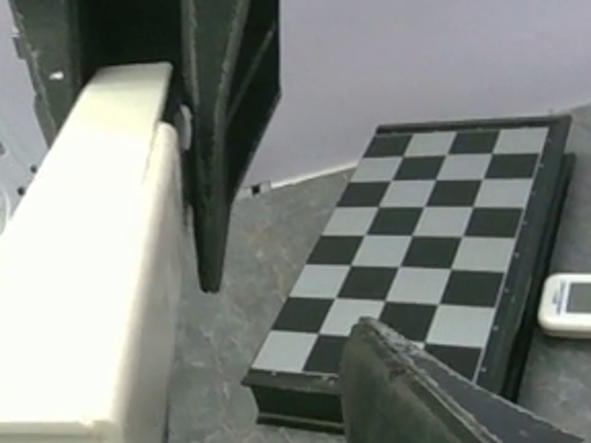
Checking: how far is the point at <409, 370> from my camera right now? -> Estimated at 11.8 cm.
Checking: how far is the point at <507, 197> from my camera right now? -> Estimated at 66.9 cm.
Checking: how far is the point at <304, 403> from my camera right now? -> Estimated at 56.4 cm.
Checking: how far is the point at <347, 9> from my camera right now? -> Estimated at 83.1 cm.
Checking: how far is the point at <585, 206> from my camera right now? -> Estimated at 70.0 cm.
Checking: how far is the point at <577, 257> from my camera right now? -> Estimated at 65.7 cm.
